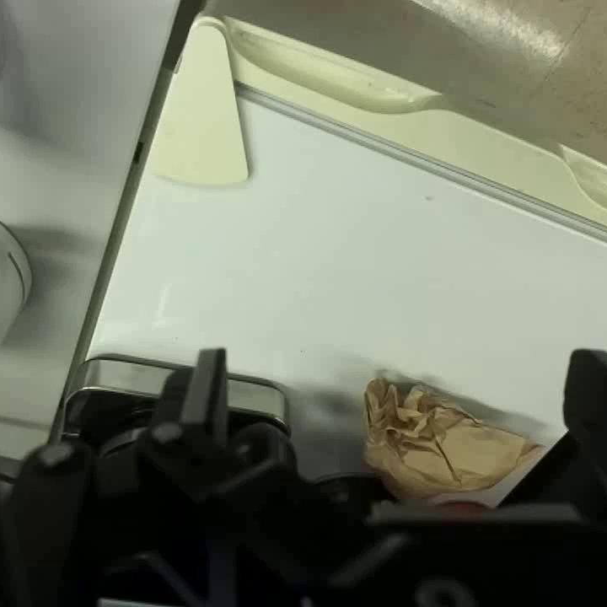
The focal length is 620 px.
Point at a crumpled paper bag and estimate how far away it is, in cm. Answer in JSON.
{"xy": [448, 447], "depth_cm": 55.1}
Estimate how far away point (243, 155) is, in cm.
45.3
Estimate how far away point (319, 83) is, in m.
0.429
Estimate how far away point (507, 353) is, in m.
0.569
